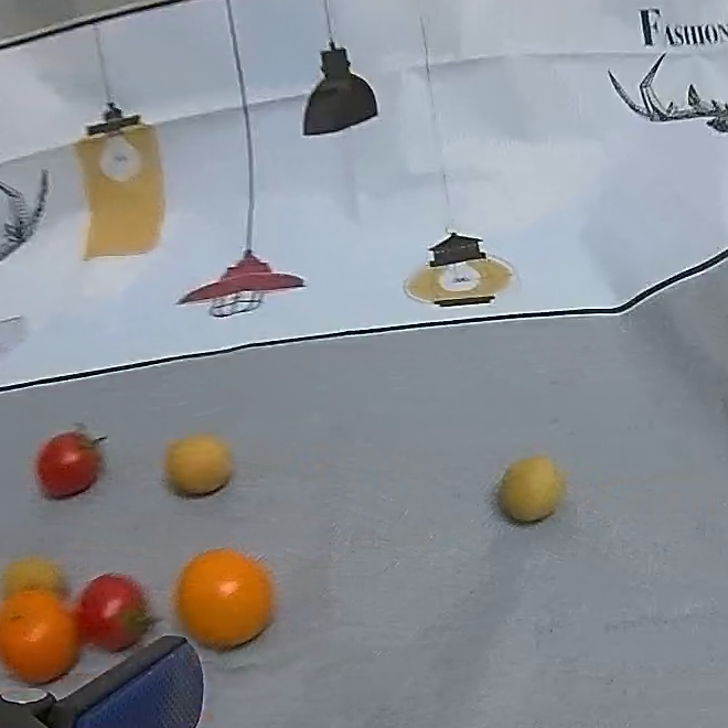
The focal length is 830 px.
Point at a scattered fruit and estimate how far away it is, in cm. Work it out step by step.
Position in the image: (224, 599)
Opposite edges: (223, 548), (223, 649)
Size in the image = 649 - 548 = 101 px
Physical size ≈ 3.9 cm
Depth = focal length * physical size / size in the image = 830 * 3.9 / 101 = 32.0 cm
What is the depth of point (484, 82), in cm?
53.9
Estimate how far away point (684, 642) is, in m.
0.292
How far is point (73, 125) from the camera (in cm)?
51.7
